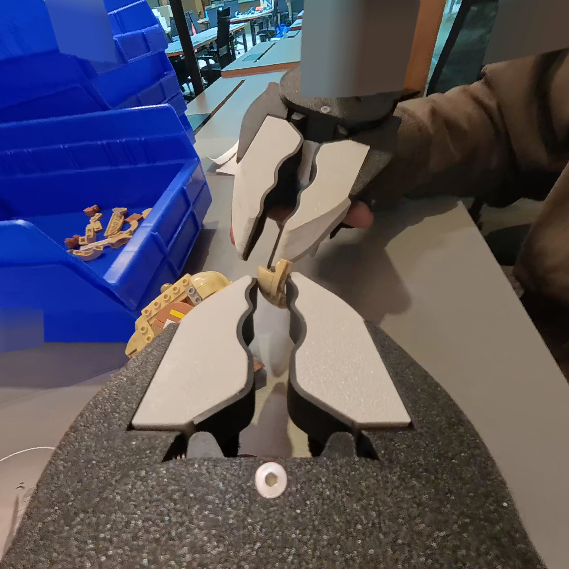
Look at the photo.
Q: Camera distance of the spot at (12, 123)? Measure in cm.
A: About 28.7 cm.
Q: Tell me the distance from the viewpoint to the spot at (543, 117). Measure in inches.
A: 11.4 in, roughly.
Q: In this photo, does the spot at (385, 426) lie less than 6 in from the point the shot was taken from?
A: Yes.
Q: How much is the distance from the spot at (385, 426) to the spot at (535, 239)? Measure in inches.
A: approx 12.1 in
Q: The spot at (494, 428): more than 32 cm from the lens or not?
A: No.
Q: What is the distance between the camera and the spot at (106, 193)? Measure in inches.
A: It's about 13.0 in away.
